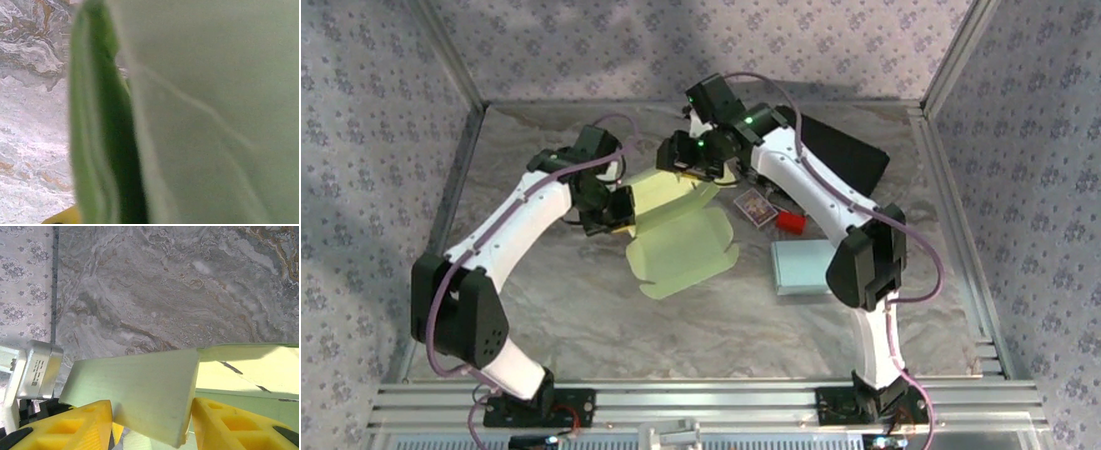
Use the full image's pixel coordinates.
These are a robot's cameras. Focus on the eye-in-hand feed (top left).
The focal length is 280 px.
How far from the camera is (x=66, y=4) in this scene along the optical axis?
0.608 feet

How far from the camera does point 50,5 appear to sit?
18.2 centimetres

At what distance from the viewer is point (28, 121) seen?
0.21m

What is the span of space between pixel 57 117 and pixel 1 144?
44 millimetres

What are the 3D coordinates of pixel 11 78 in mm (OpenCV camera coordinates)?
(-97, -23, 192)

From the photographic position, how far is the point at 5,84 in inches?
7.58

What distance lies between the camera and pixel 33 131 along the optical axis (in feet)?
0.69

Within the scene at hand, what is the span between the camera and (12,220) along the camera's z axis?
0.767 ft

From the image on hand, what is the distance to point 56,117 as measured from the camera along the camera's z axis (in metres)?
0.21

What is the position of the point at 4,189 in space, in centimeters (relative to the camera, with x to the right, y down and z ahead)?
(-11.3, 6.0, 22.1)

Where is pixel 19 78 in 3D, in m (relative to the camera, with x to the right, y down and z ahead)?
(-0.091, -0.024, 0.194)

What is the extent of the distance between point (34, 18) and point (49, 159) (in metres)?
0.11

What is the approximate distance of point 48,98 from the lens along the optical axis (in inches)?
8.08

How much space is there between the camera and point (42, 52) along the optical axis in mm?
192

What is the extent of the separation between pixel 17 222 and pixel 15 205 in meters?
0.02
